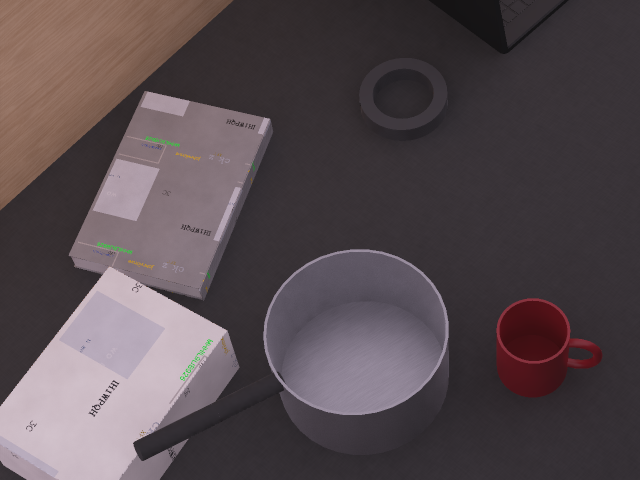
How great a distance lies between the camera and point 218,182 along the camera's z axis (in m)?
1.922

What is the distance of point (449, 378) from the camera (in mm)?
1792

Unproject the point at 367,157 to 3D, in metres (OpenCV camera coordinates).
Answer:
(0.059, -0.102, 1.953)

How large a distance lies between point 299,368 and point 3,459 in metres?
0.346

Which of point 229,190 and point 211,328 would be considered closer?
point 211,328

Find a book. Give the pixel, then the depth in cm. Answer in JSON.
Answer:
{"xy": [173, 194], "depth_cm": 192.0}

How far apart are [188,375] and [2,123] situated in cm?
39.7

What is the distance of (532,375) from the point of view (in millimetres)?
1721

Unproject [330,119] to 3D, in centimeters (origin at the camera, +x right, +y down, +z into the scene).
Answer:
(1.3, -15.1, 198.7)

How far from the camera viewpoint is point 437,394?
172.7 cm

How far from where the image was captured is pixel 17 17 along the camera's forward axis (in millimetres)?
1782

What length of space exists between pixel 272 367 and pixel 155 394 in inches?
5.20

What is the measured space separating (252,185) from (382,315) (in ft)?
0.809

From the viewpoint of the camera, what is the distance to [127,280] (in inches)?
70.38

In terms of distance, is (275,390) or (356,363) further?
(356,363)

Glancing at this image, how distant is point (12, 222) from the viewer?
1957 millimetres

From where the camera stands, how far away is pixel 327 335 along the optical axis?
6.004ft

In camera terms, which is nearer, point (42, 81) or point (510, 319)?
point (510, 319)
